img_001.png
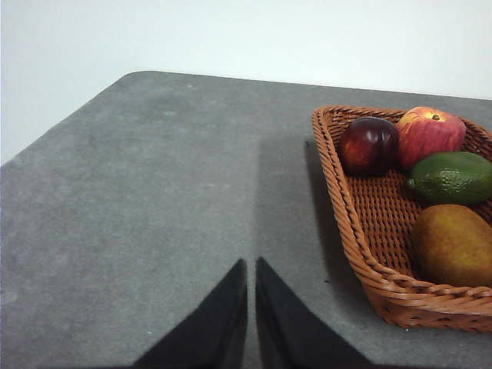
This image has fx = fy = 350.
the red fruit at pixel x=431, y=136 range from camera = 35.2 centimeters.
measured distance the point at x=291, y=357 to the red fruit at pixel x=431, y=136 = 34.1 centimeters.
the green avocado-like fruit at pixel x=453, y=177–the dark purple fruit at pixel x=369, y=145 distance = 8.0 centimeters.
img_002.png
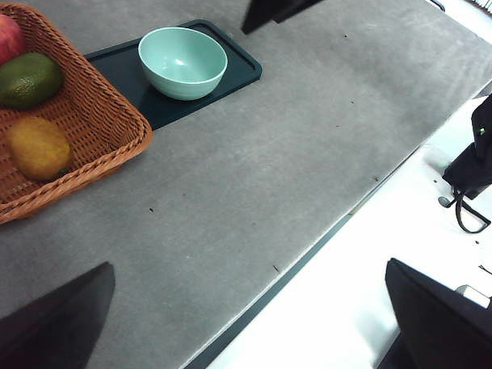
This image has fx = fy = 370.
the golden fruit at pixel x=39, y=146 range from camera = 37.4 centimeters.
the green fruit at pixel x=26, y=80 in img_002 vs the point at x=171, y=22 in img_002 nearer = The green fruit at pixel x=26, y=80 in img_002.
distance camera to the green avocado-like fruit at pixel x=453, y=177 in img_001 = 31.5 centimeters.
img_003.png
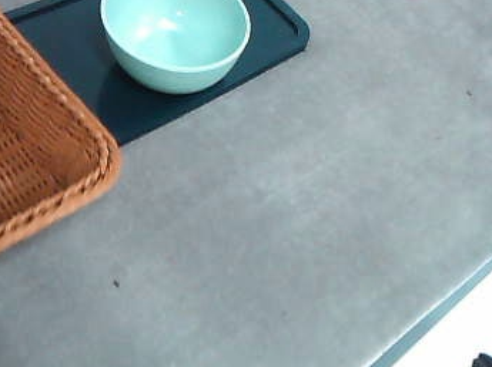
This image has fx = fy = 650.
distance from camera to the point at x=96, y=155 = 43.5 centimeters.
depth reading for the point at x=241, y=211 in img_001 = 33.1 centimeters.
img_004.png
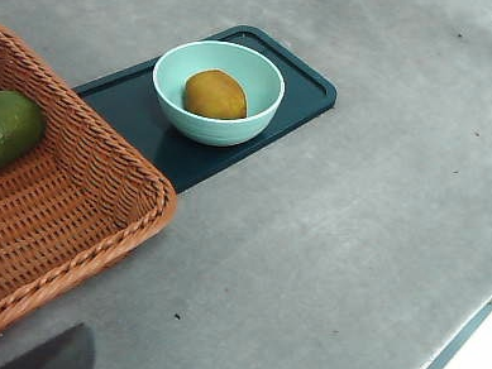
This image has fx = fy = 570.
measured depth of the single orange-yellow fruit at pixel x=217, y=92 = 54.3 centimeters.
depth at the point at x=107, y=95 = 59.4 centimeters.
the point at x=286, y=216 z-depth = 51.3 centimeters.
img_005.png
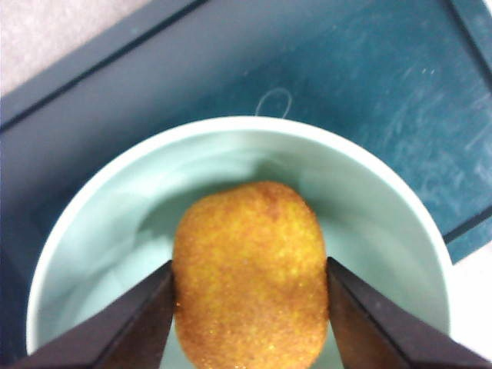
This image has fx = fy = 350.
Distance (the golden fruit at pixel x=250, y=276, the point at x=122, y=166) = 4.8 centimeters.
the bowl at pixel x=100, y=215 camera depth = 10.6 centimeters.
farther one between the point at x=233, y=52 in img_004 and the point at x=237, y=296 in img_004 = The point at x=233, y=52 in img_004.
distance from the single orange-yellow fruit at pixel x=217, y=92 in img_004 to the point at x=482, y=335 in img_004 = 31.7 centimeters.
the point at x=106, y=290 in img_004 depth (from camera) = 44.6 centimeters.
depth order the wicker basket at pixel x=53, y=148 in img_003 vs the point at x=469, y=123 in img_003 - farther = The point at x=469, y=123 in img_003.
